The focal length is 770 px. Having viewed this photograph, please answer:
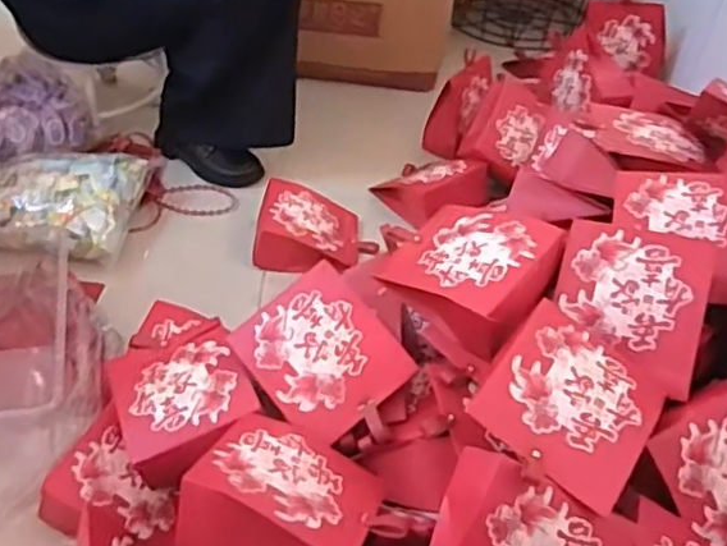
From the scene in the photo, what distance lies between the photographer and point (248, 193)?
1428 mm

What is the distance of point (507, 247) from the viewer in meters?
0.88

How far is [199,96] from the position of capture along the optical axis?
1366 millimetres

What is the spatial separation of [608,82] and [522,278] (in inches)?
31.05

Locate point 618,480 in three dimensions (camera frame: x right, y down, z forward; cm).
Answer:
(22.9, 18.6, 71.6)

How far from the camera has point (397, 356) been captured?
0.88m

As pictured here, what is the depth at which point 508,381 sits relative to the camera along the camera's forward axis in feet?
2.44

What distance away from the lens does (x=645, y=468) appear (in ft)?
2.55

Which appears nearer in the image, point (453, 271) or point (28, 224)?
point (453, 271)

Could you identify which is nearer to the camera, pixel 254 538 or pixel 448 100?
pixel 254 538

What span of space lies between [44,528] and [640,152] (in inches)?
35.16

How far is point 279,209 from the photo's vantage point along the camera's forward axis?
1263 millimetres

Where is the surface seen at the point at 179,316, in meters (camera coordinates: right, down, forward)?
(-0.258, 0.061, 1.079)

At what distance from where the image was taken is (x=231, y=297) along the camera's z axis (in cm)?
123.5

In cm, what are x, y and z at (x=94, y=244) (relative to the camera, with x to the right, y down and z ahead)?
(-43.1, -4.5, 121.7)

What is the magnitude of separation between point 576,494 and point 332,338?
31.3 centimetres

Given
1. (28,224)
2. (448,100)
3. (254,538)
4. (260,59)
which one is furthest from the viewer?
(448,100)

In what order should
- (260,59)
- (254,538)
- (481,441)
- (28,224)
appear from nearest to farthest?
(254,538), (481,441), (28,224), (260,59)

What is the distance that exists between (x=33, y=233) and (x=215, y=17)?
1.514 ft

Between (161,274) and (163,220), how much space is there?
12.8cm

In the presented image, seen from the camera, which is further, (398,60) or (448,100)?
(398,60)

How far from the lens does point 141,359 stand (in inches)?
36.88

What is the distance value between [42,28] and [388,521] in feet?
3.35
